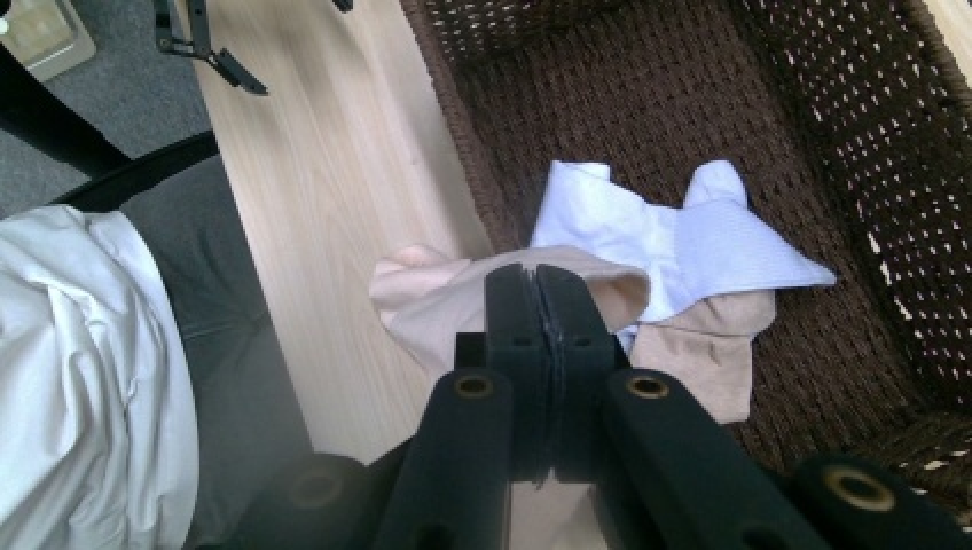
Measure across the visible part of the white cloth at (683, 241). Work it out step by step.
Real span ≈ 17.0 cm
Edge pixels: (532, 241), (785, 241)
Span in pixels = 785 − 532 = 253 px
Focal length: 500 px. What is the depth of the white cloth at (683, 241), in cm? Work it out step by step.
Distance = focal length × real span ÷ span in pixels = 500 × 17.0 ÷ 253 = 33.6 cm
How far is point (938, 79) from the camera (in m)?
0.28
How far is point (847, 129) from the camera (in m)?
0.34
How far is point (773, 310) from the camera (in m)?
0.34
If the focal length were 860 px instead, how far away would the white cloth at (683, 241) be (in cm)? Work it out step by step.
Distance = focal length × real span ÷ span in pixels = 860 × 17.0 ÷ 253 = 57.8 cm
